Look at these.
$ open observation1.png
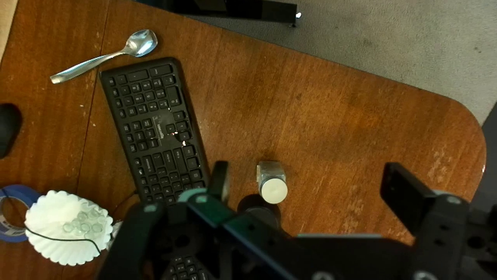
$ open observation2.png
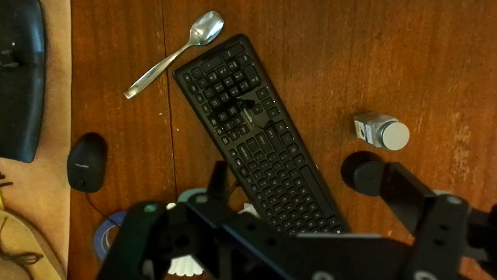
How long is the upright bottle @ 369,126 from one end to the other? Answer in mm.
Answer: Approximately 93 mm.
